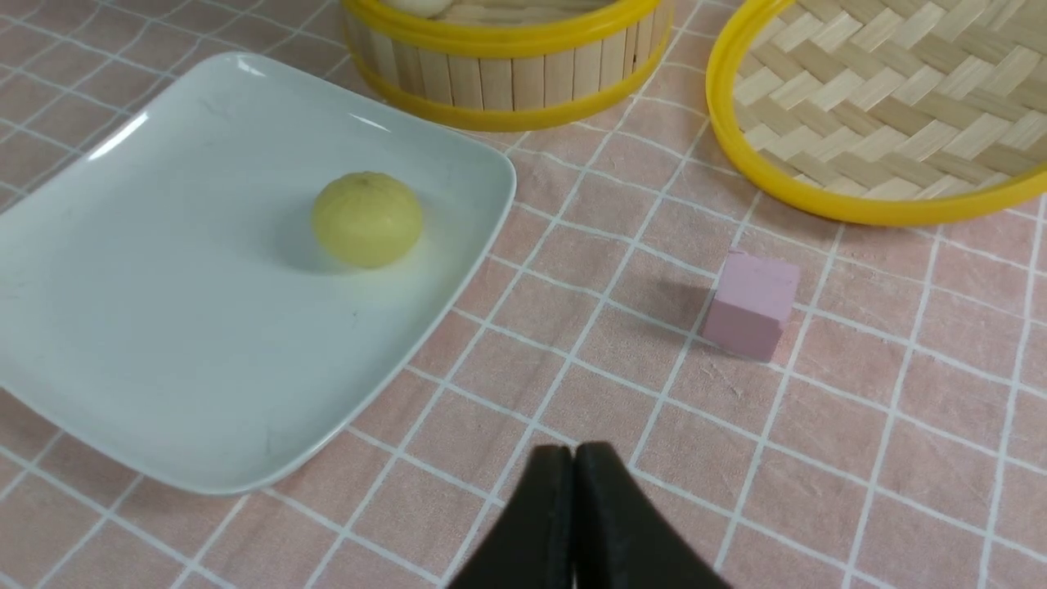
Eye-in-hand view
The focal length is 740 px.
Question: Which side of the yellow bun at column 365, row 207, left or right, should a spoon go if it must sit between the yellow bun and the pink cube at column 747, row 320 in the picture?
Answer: right

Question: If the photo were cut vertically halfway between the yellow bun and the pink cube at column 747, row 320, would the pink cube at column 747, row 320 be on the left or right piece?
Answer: right

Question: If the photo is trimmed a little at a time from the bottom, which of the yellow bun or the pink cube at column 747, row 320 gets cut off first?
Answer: the pink cube

